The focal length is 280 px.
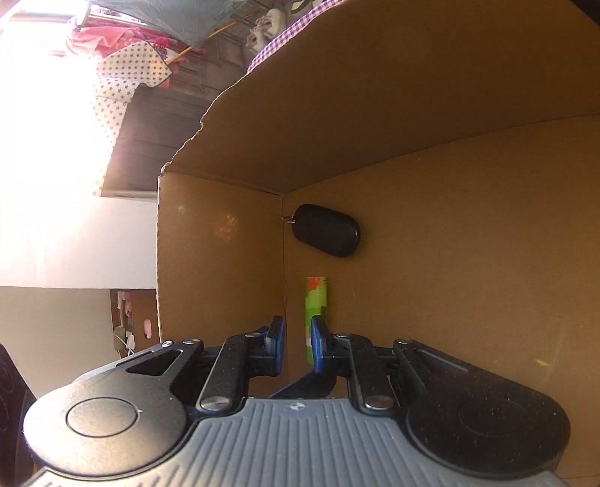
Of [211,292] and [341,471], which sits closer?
[341,471]

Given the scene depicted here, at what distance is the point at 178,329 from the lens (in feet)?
0.514

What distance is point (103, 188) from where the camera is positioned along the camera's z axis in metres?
0.714

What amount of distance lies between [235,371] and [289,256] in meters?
0.158

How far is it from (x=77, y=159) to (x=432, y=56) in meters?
0.963

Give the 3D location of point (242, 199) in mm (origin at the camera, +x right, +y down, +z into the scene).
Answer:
(-41, -41, 200)

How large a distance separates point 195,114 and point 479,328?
1159 mm

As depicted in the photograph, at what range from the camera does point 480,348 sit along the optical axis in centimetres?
12.2

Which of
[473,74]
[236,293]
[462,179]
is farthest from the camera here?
[236,293]

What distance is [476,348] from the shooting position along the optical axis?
4.86 inches

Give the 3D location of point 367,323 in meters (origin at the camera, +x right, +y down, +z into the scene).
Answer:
(0.046, 0.044, 0.176)

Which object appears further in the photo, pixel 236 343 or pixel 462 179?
pixel 462 179

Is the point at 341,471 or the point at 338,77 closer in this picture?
the point at 341,471

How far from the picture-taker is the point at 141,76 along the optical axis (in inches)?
29.72

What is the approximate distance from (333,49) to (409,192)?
0.102 meters

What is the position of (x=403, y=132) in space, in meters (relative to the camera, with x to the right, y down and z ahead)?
(0.057, -0.067, 0.133)

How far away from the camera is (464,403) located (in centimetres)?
5.2

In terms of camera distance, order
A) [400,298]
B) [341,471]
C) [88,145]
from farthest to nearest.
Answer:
[88,145] > [400,298] > [341,471]

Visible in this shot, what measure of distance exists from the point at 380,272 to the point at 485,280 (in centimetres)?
6.7

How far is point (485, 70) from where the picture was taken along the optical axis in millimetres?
72

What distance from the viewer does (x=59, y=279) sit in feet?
1.853

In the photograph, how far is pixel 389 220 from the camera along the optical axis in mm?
167

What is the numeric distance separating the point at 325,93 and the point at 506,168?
4.01 inches
